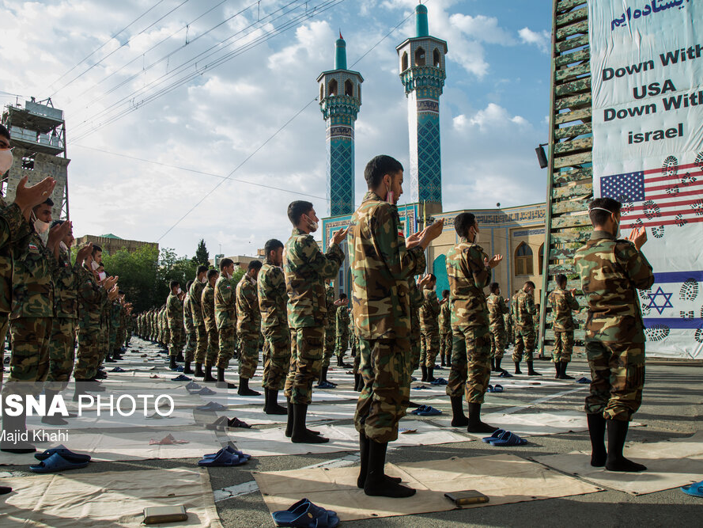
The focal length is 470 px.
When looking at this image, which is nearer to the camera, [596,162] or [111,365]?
[596,162]

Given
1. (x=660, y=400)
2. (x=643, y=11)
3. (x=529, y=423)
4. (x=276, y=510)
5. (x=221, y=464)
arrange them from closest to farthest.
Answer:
(x=276, y=510), (x=221, y=464), (x=529, y=423), (x=660, y=400), (x=643, y=11)

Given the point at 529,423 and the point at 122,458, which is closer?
the point at 122,458

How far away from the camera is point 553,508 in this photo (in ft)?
8.63

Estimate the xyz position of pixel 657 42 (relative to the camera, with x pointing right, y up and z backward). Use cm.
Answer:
(583, 422, -902)

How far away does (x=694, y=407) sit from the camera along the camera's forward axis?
5841 mm

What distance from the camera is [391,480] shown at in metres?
2.85

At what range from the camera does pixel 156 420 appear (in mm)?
5020

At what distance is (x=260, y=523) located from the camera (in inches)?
94.1

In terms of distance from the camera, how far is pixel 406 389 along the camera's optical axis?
2.96 meters

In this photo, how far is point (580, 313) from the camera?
1121 cm

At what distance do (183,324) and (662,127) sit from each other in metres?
11.4

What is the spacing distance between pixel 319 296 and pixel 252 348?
256 cm

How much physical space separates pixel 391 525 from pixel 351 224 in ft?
6.18

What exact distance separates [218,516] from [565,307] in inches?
353

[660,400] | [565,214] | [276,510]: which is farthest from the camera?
[565,214]

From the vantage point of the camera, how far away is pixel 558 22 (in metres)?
11.6

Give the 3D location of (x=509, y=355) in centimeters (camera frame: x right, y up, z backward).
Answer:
(568, -327, -1696)

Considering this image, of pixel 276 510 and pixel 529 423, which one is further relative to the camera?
pixel 529 423

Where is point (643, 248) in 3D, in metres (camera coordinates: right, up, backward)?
(5.73, 0.30, -9.30)

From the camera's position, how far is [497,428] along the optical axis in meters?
4.56

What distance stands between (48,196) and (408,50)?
139 ft

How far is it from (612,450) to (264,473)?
2.42m
